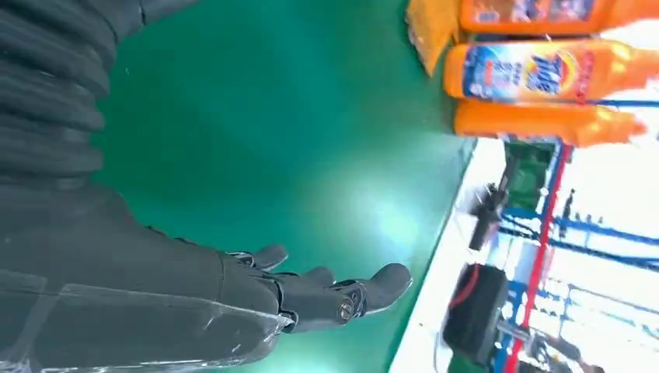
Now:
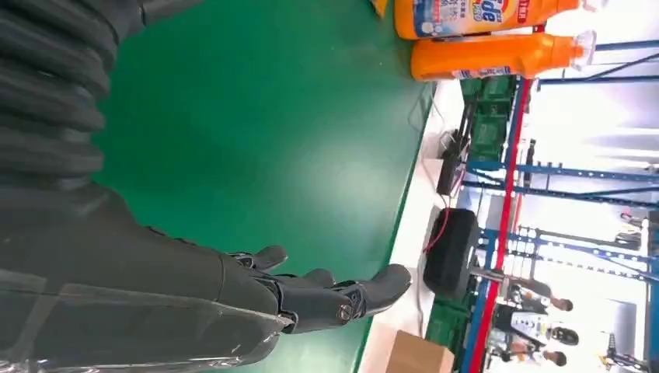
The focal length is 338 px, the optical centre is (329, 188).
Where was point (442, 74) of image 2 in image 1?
[486, 134]
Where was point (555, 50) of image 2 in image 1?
[614, 126]
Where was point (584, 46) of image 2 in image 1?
[646, 124]
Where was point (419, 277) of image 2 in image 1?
[439, 335]
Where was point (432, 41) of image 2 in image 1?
[480, 101]
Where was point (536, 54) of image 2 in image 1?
[593, 127]
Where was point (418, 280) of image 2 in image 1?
[437, 337]
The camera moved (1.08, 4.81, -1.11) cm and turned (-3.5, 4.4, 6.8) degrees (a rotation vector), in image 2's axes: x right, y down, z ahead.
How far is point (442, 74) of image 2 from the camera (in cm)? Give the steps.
Match in image 1: (486, 134)
Lens distortion: small
With the camera's turn undone = (486, 134) rotated by (3.5, -4.4, -6.8) degrees = (449, 98)
Shift in y = 98 - 74 = 24 px
Pixels from centre = 98 - 188 = -90 px
Depth = (focal length × move down - pixels from centre × move ahead) / shift = (338 × 4.81 - (-90) × (-1.11)) / 24 = (1625.78 - 99.9) / 24 = 1525.88 / 24 = 63.6 cm
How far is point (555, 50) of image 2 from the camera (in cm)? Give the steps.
Match in image 1: (614, 126)
Lens distortion: small
With the camera's turn undone = (614, 126) rotated by (3.5, -4.4, -6.8) degrees = (566, 78)
Shift in y = 78 - 50 = 28 px
Pixels from centre = 78 - 188 = -110 px
Depth = (focal length × move down - pixels from centre × move ahead) / shift = (338 × 4.81 - (-110) × (-1.11)) / 28 = (1625.78 - 122.1) / 28 = 1503.68 / 28 = 53.7 cm
